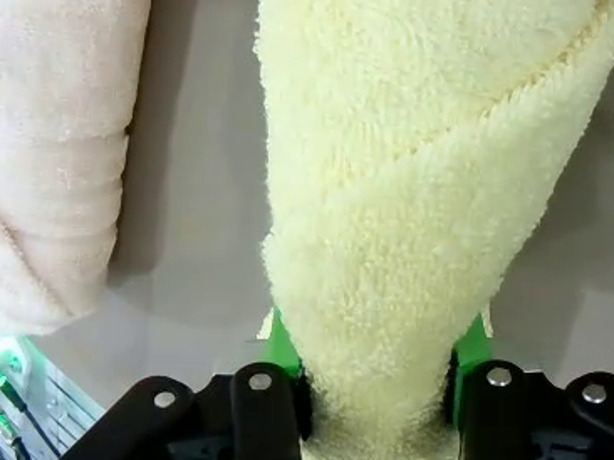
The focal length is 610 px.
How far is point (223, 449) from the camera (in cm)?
9.3
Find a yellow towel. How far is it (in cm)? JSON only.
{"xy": [443, 5], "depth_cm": 9.2}
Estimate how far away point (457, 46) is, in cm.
9.4
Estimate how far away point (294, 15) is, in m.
0.100
